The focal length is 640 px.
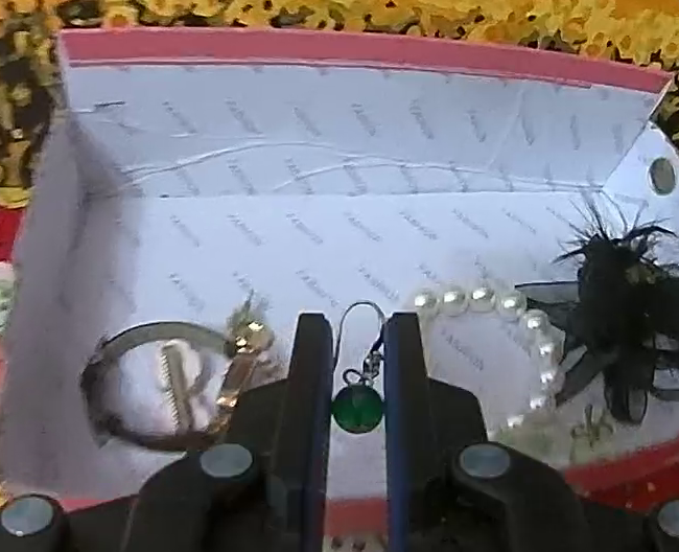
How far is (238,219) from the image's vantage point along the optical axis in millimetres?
287

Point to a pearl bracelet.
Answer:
(512, 340)

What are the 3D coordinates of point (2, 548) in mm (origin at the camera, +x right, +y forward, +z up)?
(-37, 61, -32)

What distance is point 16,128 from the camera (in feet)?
0.857

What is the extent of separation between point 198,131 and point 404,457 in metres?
0.214

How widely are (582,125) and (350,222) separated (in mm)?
122

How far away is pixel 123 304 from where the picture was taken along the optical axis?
24.8 cm

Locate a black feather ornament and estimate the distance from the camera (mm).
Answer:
(637, 329), 228 mm

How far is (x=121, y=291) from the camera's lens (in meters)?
0.252

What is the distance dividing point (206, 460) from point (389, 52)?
20.3 centimetres

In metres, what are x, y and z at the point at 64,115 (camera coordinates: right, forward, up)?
(-0.114, 0.240, 0.063)

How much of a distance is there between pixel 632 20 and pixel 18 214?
30.9 centimetres

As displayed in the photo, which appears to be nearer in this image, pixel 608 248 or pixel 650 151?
pixel 608 248

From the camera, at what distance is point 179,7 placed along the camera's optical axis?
0.779 feet

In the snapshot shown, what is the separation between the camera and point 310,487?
7.9 centimetres

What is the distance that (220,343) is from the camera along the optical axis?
0.234m

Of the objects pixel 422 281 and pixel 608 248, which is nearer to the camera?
pixel 608 248

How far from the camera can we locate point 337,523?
0.179 m

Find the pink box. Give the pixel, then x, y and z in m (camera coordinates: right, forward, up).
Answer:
(627, 470), at (0.098, 0.201, -0.071)

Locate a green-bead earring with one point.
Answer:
(363, 410)

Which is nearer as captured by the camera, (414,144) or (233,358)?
(233,358)
